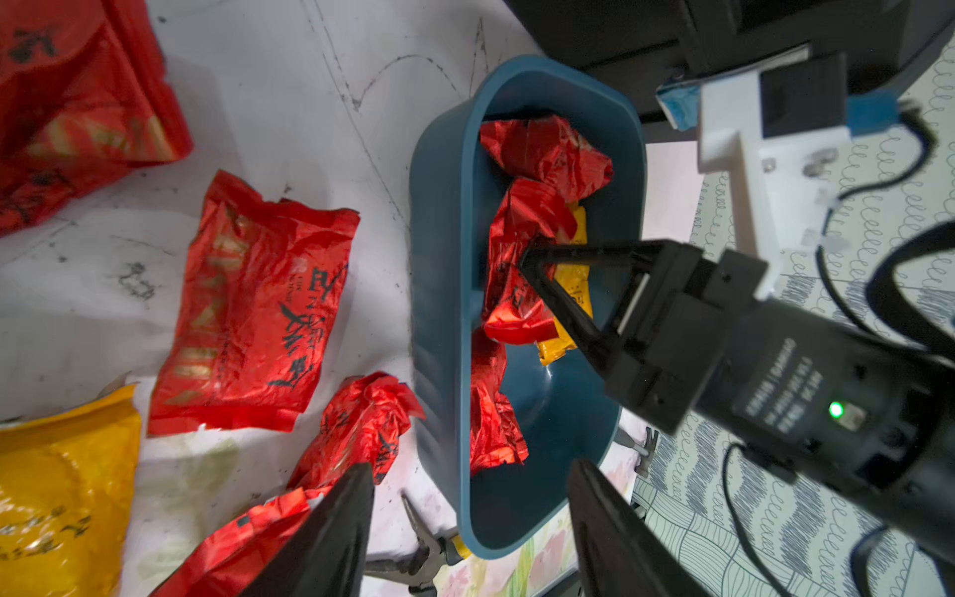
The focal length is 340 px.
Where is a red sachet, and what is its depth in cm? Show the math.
Pixel: (266, 264)
Endpoints: (223, 428), (285, 199)
Size in pixels = sqrt((285 - 223)^2 + (428 - 199)^2) = 237 px
Actual size: about 8.6 cm
Distance = focal length * actual size / size in pixels = 340 * 8.6 / 237 = 12.3 cm
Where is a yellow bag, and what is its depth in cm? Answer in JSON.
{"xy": [91, 488], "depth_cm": 10.1}
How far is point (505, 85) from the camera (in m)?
0.144
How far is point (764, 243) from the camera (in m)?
0.134
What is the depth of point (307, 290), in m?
0.136
